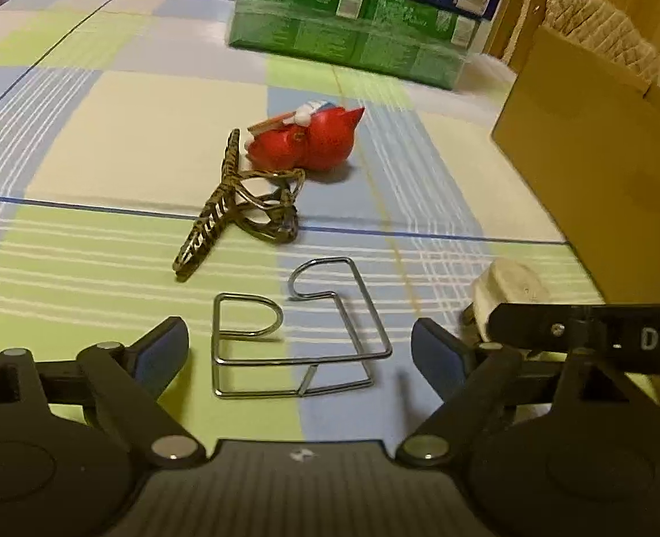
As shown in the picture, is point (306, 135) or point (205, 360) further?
point (306, 135)

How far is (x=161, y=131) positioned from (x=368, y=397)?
0.218 metres

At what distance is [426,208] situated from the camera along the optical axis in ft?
0.944

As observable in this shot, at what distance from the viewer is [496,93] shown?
51.5 centimetres

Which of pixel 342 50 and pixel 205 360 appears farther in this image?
pixel 342 50

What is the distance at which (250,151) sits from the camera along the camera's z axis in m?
0.255

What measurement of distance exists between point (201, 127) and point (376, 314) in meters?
0.181

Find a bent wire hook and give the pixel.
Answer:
(294, 338)

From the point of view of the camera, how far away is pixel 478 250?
272 mm

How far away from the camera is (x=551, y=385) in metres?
0.094

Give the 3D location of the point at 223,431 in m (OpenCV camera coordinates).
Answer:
(-0.040, 0.063, 0.153)

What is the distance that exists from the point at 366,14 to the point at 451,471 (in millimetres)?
431

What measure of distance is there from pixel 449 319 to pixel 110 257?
17.7 cm

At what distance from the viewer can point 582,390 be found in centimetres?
7.9

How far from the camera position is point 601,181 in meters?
0.271

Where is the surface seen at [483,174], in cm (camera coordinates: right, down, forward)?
(13.2, -7.7, 34.6)

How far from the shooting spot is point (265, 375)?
0.175 meters

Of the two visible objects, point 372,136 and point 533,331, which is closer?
point 533,331
